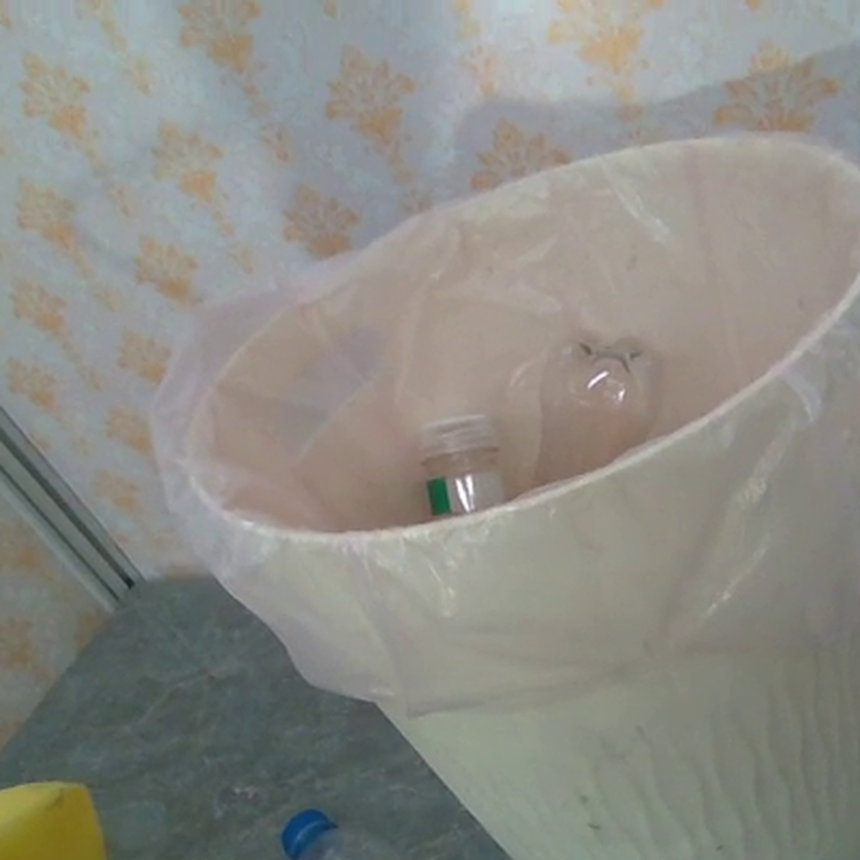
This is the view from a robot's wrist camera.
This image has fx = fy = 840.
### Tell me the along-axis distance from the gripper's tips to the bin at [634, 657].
13.1 cm

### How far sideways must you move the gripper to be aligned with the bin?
Right 3.5 cm

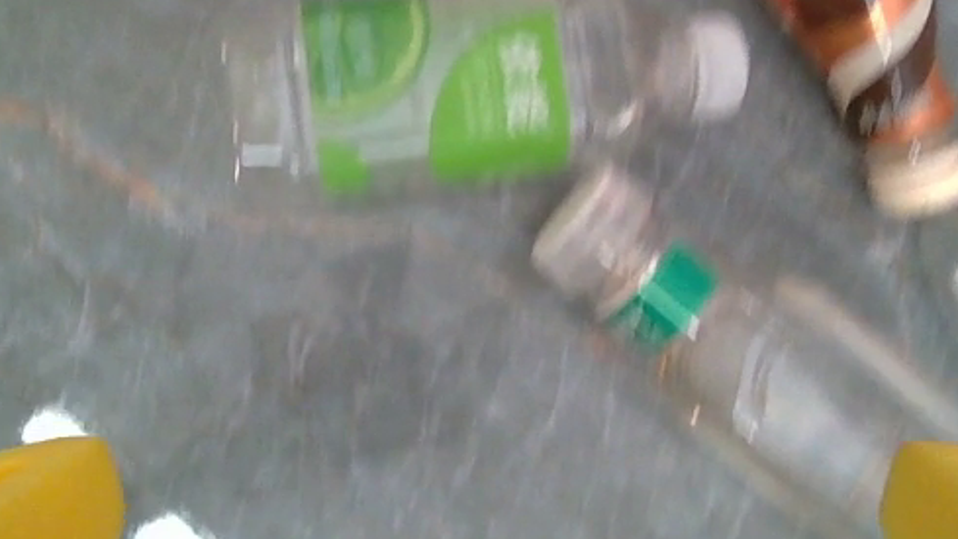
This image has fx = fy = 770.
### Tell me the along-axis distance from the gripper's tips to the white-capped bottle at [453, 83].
13.8 cm

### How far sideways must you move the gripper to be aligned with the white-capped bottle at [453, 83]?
Left 1.4 cm

